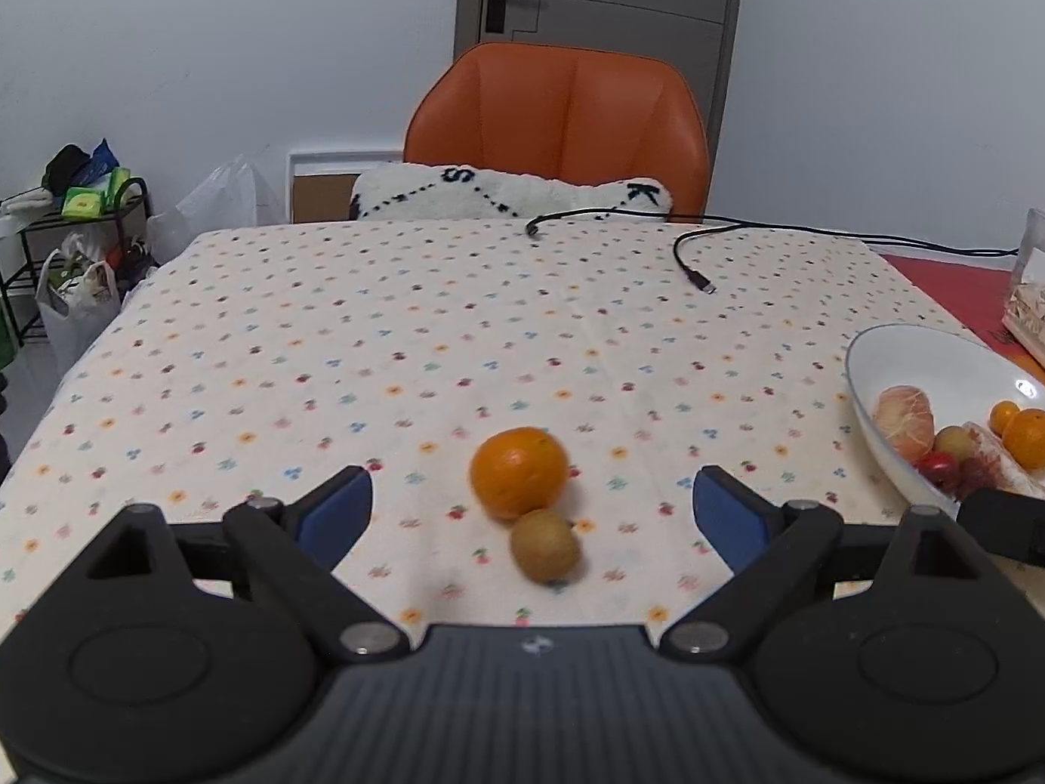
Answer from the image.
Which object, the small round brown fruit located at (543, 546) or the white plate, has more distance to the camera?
white plate
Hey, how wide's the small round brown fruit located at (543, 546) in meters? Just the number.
0.023
